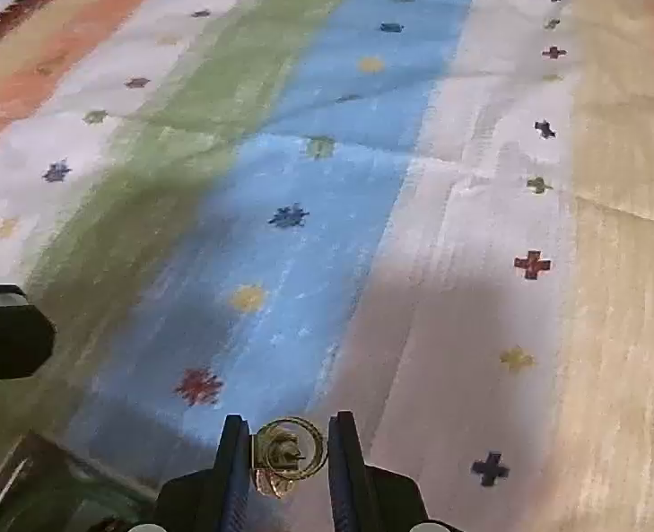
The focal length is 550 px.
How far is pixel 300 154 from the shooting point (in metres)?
0.356

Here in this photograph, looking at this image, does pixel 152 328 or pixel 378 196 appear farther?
pixel 378 196

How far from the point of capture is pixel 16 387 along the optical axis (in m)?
0.260

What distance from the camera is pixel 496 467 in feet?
0.732

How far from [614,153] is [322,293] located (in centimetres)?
22.2

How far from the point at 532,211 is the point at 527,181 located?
0.024m

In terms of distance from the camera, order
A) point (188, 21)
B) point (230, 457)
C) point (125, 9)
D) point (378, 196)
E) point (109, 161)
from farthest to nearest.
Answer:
point (125, 9)
point (188, 21)
point (109, 161)
point (378, 196)
point (230, 457)

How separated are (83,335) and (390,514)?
244 mm

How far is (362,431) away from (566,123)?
0.257m

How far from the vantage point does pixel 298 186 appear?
34.0 centimetres

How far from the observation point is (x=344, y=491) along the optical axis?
0.304 feet

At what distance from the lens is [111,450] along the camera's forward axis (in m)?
0.242

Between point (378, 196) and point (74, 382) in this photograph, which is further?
point (378, 196)

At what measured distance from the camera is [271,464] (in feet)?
0.388

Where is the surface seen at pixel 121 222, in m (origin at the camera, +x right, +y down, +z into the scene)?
(-0.131, -0.029, 0.335)

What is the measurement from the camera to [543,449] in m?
0.226

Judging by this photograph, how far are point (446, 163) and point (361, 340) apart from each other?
0.439 feet

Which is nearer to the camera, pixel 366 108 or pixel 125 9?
pixel 366 108

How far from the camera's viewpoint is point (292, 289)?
294 millimetres

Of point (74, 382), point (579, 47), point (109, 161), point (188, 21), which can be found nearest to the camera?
point (74, 382)

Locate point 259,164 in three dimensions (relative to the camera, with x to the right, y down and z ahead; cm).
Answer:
(-4.3, -6.7, 35.6)

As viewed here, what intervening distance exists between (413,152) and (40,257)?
0.248 metres

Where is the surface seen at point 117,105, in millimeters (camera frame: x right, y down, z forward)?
(-169, -134, 416)
